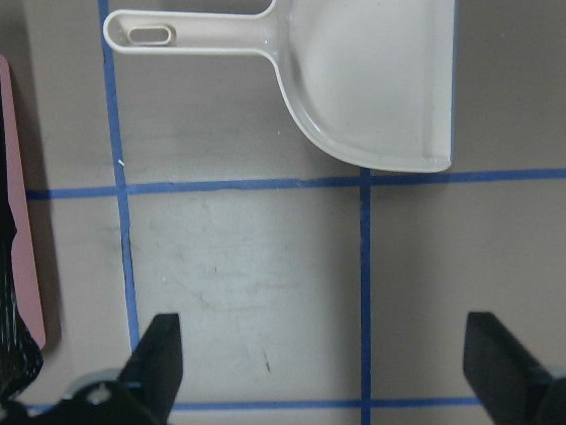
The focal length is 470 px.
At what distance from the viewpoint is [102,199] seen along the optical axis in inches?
18.45

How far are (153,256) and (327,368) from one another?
0.692ft

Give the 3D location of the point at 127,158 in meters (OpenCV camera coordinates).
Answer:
(-0.154, -0.054, 0.464)

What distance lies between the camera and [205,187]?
466 mm

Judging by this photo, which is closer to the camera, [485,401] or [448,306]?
[485,401]

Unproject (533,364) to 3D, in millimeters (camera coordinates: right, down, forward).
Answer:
(59, 36, 110)

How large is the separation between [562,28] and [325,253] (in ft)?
1.001

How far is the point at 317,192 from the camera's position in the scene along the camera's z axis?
463 millimetres

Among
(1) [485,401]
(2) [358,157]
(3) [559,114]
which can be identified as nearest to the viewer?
(1) [485,401]

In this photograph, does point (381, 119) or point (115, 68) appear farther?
point (115, 68)

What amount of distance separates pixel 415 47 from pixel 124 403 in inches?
15.75

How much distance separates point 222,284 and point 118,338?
0.122 m

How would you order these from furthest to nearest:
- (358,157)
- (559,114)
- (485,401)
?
(559,114) > (358,157) > (485,401)

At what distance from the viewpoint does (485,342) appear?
0.129 meters

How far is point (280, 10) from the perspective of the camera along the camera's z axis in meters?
0.428

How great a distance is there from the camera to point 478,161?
449mm

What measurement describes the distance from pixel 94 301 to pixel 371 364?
0.290m

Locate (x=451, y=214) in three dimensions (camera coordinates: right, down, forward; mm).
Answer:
(165, 2, 459)

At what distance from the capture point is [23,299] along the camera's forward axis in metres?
0.441

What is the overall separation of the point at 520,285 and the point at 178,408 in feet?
1.208

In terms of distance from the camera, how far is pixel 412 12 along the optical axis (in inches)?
16.19

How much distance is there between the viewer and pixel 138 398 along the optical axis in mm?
105

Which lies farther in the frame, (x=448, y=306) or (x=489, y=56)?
(x=448, y=306)
